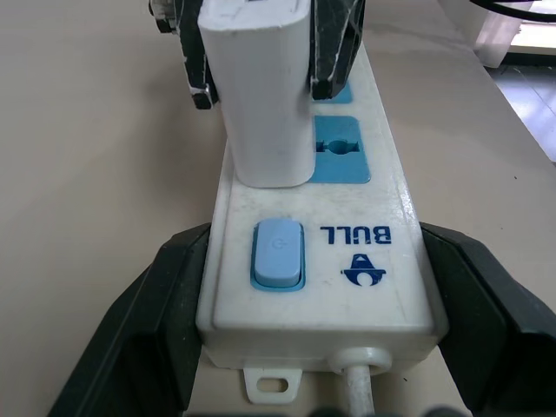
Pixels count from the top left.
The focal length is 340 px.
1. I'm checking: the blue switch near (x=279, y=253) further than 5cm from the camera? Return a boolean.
True
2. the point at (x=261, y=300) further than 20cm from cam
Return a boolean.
False
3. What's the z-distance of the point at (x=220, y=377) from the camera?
Roughly 9.6cm.
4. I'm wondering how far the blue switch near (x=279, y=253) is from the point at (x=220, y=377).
Roughly 4.3cm.
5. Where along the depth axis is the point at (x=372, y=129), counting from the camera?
Roughly 12.1cm.
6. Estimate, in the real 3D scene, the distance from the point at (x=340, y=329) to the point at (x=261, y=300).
Roughly 1.9cm.
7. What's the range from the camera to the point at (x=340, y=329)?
Roughly 7.5cm.
